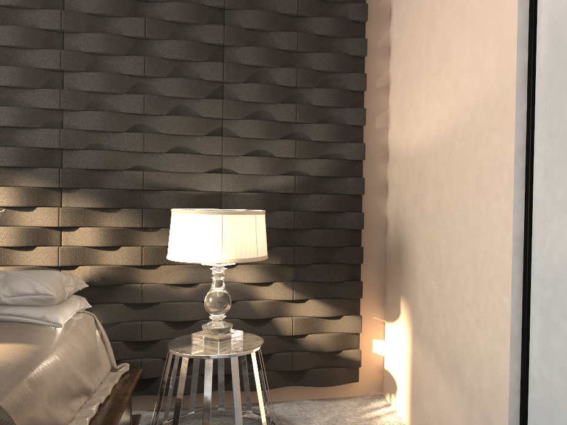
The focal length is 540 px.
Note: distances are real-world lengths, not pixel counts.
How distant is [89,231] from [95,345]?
60 cm

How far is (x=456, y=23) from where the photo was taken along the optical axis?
2.17 m

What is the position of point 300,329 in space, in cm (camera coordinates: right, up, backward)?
(10, -66, -304)

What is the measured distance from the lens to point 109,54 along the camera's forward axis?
2908 mm

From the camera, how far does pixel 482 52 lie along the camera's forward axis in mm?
1929

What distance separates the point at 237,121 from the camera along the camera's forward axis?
2996mm

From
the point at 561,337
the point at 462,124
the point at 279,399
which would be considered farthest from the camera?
the point at 279,399

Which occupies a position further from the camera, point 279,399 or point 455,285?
point 279,399

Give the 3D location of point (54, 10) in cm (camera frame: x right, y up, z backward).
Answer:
(-114, 102, -286)

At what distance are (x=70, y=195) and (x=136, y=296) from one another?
62 cm

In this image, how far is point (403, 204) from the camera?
2.84 metres

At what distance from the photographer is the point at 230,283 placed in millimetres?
2995

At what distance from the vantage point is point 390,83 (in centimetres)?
312

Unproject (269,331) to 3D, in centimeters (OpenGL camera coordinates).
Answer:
(-8, -66, -304)

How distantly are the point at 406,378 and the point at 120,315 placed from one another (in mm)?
1530

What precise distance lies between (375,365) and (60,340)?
1732 millimetres

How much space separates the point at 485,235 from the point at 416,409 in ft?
3.75

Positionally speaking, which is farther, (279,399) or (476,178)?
(279,399)

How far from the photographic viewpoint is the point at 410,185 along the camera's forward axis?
2.74m

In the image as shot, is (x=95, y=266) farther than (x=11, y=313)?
Yes

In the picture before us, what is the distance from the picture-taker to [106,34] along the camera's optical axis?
2.88 metres

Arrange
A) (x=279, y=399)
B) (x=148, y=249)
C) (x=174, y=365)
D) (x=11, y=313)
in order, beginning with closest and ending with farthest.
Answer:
(x=11, y=313)
(x=174, y=365)
(x=148, y=249)
(x=279, y=399)

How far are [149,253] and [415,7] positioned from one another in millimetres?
1885
